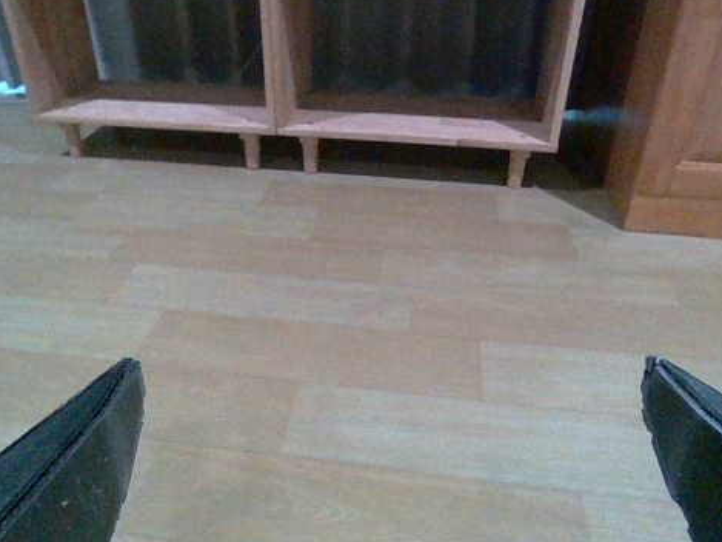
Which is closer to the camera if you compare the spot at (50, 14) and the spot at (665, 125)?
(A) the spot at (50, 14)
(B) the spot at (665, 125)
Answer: B
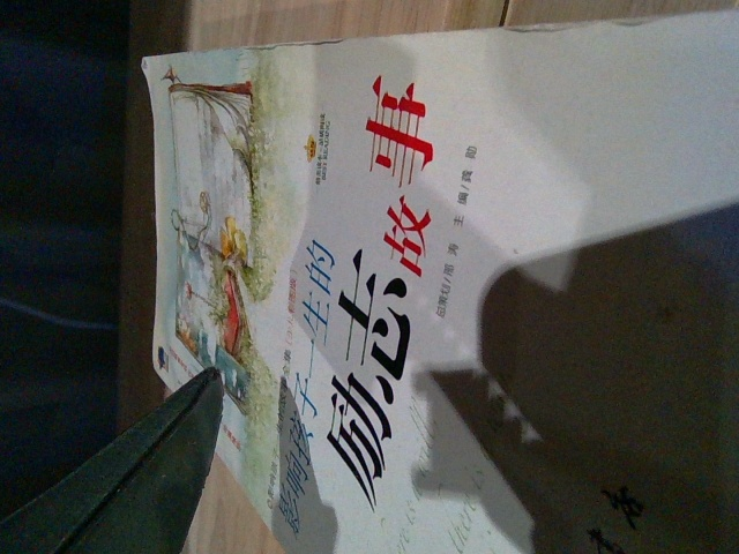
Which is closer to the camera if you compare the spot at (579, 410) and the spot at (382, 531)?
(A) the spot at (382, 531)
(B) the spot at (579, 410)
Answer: B
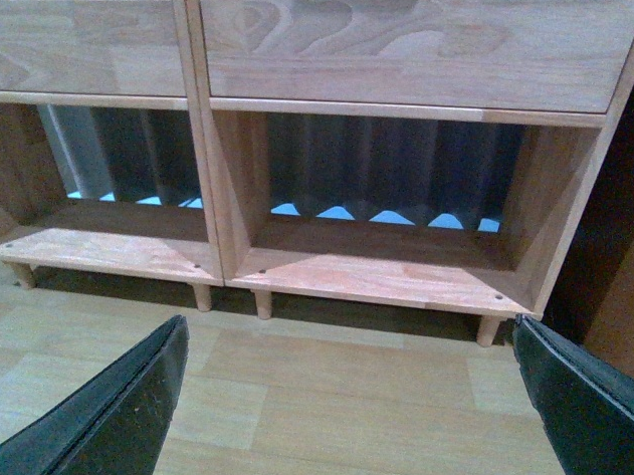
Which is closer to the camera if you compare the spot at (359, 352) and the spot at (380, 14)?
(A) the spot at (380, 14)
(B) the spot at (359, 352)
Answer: A
